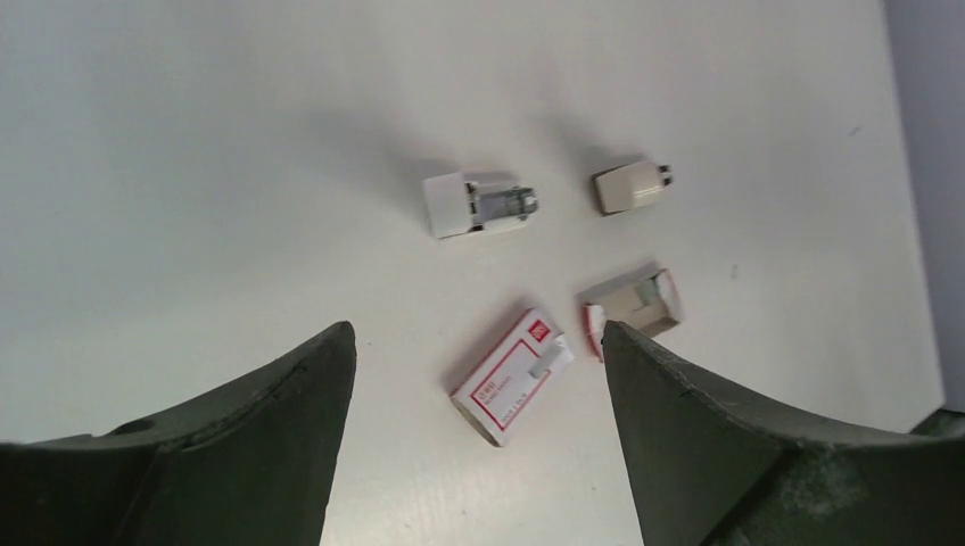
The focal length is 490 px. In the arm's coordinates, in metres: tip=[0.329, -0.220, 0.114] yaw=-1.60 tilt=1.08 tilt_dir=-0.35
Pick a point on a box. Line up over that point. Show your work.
Box: pixel (530, 357)
Spot straight below the gripper: (376, 333)
Gap right in the picture ≈ 0.079 m
Gap up in the picture ≈ -0.014 m
Picture right, in the arm's axes = (cos(yaw), sin(yaw)) = (cos(-1.60), sin(-1.60)) = (-0.029, -1.000)
Picture up, in the arm's axes = (-sin(yaw), cos(yaw)) = (1.000, -0.029)
Move = gap right × picture right + gap up × picture up = 0.079 × (-0.029, -1.000) + (-0.014) × (1.000, -0.029) = (-0.016, -0.079) m
New position = tip + move = (0.329, -0.220) + (-0.016, -0.079) = (0.313, -0.299) m
Length of the move = √((-0.016)² + (-0.079)²) = 0.081 m
Lined up to begin with (within 0.02 m)? 0.081 ≥ 0.02, so no
